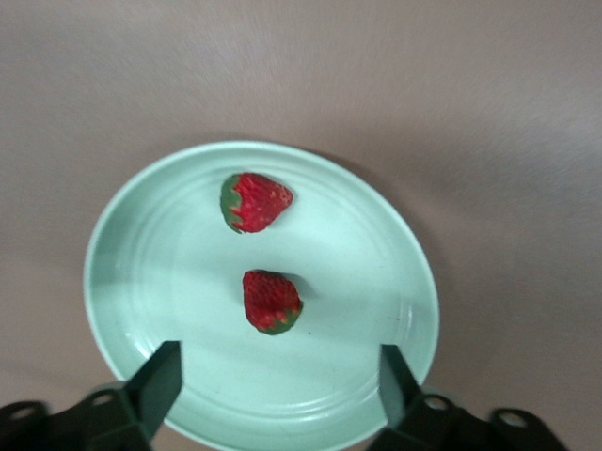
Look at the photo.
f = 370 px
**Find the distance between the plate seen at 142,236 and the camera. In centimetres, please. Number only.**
21.0

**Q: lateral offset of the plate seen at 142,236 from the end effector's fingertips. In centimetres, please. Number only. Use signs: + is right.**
-8.3

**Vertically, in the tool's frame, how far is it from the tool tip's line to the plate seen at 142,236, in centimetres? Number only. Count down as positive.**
-5.4

